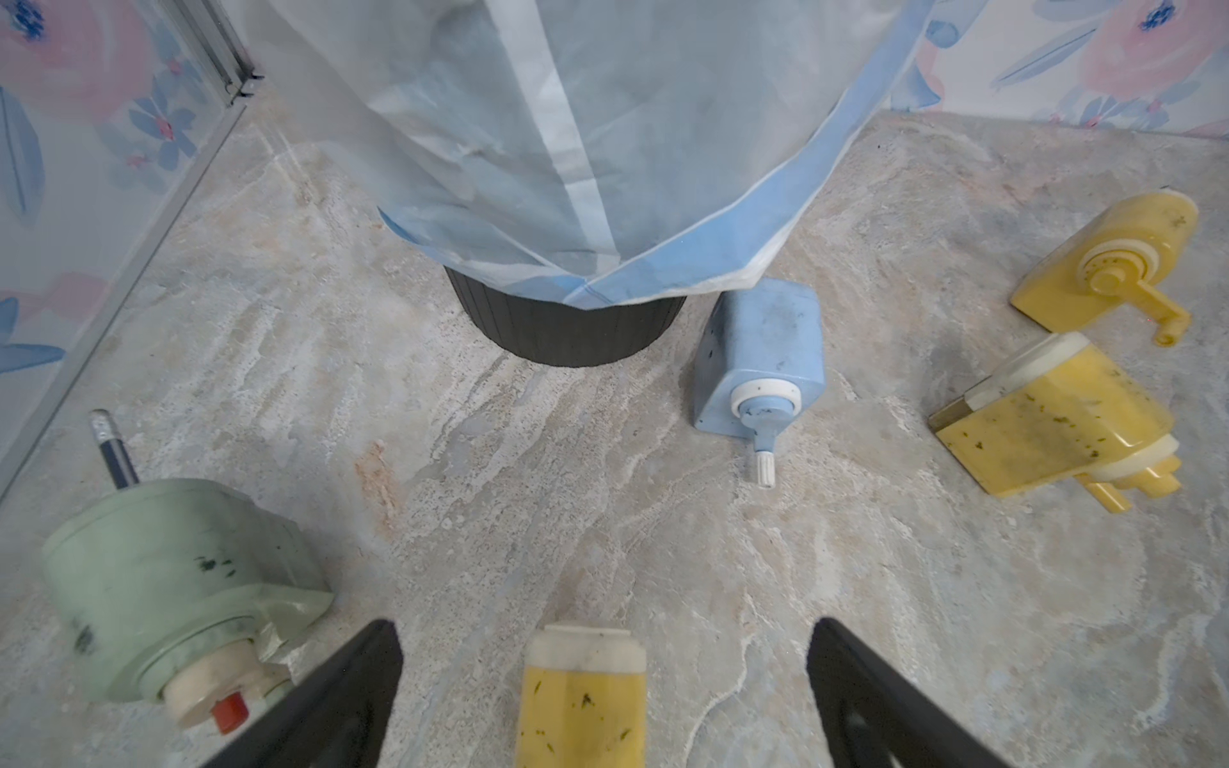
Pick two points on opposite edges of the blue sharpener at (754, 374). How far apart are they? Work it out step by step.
Physical size ≈ 9.5 cm
Opposite edges: (723, 434), (802, 285)
Size in the image = √((802 - 723)² + (434 - 285)²) = 169 px
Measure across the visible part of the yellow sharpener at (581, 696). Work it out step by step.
Physical size ≈ 4.5 cm
Opposite edges: (521, 694), (647, 699)
Size in the image = √((647 - 521)² + (699 - 694)²) = 126 px
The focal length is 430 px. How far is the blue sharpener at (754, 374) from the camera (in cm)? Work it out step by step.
Depth = focal length · physical size / size in the image = 430 · 9.5 / 169 = 24.2 cm
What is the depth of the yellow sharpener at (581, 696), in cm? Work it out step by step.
Depth = focal length · physical size / size in the image = 430 · 4.5 / 126 = 15.4 cm
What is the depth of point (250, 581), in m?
0.17
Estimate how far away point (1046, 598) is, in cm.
25.4
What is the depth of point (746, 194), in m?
0.14
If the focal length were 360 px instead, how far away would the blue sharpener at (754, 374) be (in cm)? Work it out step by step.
Depth = focal length · physical size / size in the image = 360 · 9.5 / 169 = 20.2 cm
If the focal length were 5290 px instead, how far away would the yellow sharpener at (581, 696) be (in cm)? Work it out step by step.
Depth = focal length · physical size / size in the image = 5290 · 4.5 / 126 = 188.9 cm
